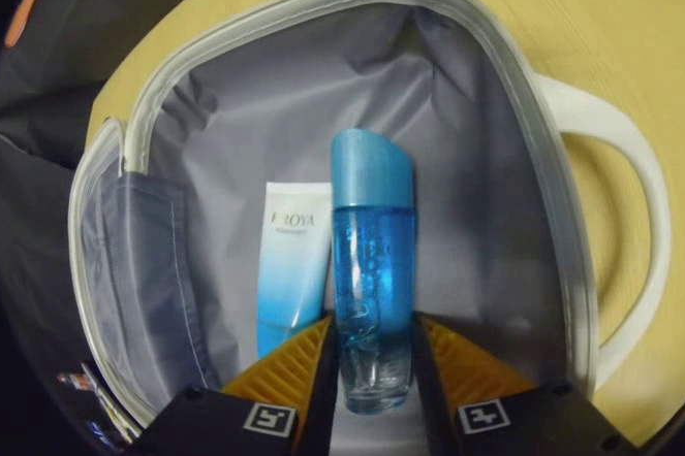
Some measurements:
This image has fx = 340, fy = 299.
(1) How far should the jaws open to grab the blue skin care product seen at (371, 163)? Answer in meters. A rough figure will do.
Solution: around 0.04m
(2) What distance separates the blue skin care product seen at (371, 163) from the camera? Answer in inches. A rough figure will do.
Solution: around 7in
